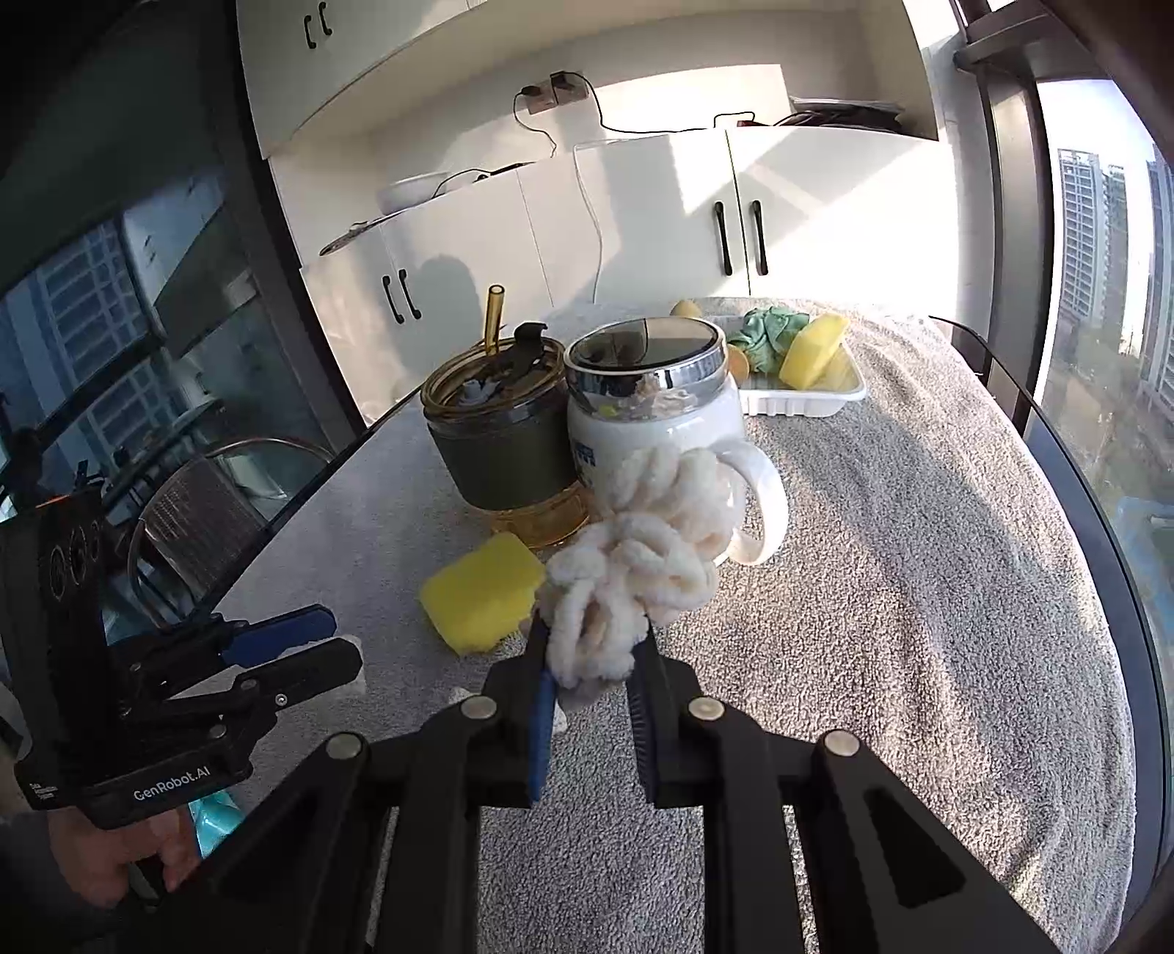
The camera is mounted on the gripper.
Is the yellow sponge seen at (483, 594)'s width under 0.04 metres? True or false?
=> false
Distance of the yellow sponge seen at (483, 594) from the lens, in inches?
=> about 8.8 inches
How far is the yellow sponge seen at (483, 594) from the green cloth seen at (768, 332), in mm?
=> about 329 millimetres
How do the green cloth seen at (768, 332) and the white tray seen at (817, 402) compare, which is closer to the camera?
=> the white tray
